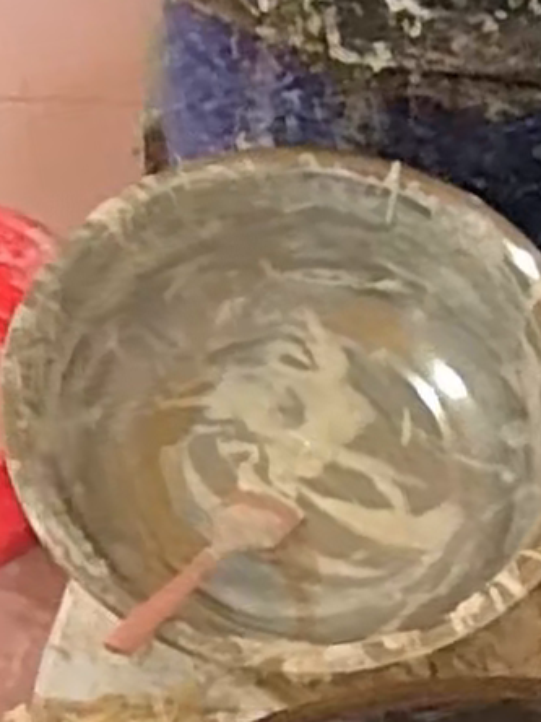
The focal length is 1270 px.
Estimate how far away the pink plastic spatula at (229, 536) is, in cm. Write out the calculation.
Endpoints: (111, 650), (281, 499)
True size: about 14.8 cm
Apparent size = sqrt((281 - 111)^2 + (650 - 499)^2) = 227 px
Distance from the camera = focal length * true size / apparent size = 1270 * 14.8 / 227 = 82.8 cm
